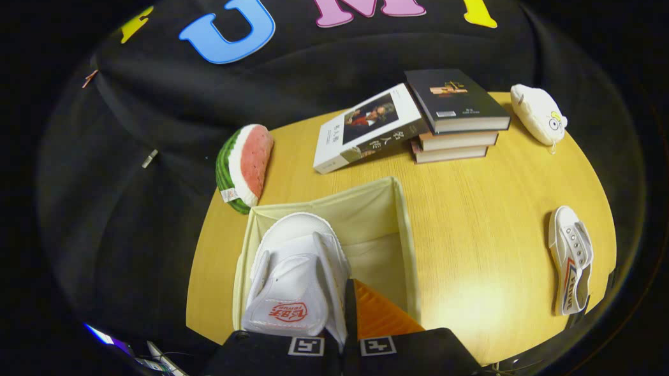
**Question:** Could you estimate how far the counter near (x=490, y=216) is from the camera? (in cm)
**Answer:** It's roughly 30.1 centimeters from the lens.

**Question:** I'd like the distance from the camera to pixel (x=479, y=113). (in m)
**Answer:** Its depth is about 0.296 meters.

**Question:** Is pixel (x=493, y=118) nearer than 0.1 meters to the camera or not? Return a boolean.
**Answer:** False

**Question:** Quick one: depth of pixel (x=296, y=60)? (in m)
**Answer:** About 0.535 meters.

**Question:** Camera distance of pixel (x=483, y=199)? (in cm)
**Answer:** It's about 32.6 centimeters away.

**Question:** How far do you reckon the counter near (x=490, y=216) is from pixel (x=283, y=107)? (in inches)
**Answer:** That's roughly 28.0 inches.

